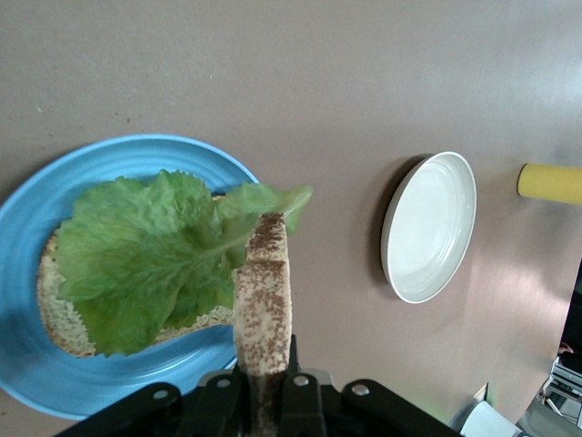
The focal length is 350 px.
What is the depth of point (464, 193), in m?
0.492
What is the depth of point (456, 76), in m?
0.448
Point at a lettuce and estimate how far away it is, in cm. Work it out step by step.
Location: (155, 256)
Edges: (58, 295), (282, 191)
Apparent span = √((282 - 58)² + (295 - 191)²) = 247 px
Real span ≈ 16.0 cm
Distance = focal length · real span / apparent span = 350 · 16.0 / 247 = 22.7 cm
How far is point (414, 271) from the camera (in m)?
0.482
